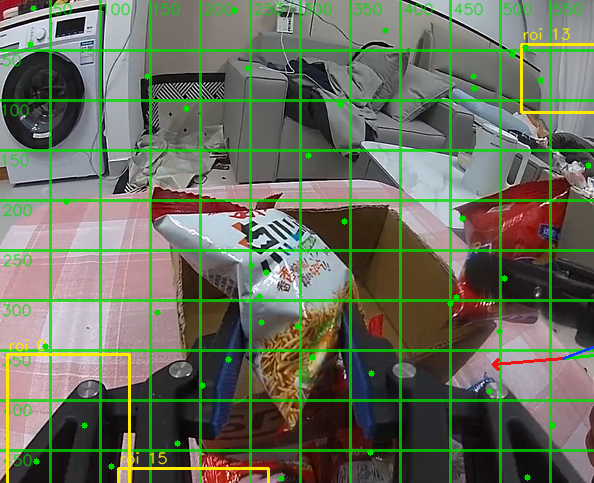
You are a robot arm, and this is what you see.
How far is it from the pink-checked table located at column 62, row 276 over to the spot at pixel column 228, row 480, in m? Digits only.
0.34
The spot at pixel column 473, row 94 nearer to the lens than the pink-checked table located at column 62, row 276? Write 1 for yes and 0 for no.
0
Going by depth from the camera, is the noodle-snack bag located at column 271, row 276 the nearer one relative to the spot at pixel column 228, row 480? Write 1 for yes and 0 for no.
1
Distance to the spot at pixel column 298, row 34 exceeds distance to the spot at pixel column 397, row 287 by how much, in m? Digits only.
1.65
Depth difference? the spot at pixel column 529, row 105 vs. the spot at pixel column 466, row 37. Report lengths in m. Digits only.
0.60
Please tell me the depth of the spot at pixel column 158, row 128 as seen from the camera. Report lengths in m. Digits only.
2.12
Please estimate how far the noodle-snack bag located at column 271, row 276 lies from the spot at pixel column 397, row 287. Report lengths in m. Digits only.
0.27
